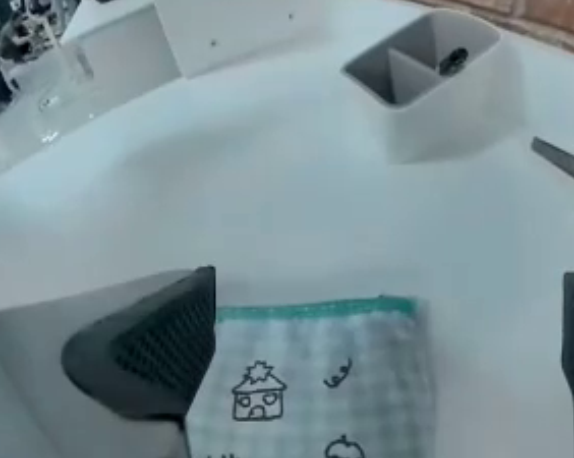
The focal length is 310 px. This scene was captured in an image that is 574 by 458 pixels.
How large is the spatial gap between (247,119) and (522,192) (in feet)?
0.90

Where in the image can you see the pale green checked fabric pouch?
[318,450]

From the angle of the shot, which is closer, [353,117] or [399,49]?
[399,49]

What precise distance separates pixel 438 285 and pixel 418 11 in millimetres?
274

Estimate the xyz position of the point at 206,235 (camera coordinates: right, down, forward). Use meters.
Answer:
(-0.061, 0.006, 0.249)

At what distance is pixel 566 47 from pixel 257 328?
0.36 meters

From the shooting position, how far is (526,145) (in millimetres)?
202

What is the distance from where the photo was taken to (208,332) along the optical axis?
0.318ft

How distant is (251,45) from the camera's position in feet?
1.36

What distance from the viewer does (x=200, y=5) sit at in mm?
346

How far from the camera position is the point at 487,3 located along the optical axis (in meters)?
0.23

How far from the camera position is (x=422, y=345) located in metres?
0.16

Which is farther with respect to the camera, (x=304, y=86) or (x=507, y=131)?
(x=304, y=86)

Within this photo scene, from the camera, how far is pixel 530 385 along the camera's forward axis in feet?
0.43

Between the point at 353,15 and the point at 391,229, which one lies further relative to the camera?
the point at 353,15

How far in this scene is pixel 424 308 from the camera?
0.17 metres

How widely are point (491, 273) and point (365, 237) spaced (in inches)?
3.41

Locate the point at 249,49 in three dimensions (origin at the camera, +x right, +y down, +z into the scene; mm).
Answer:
(-70, -260, 418)
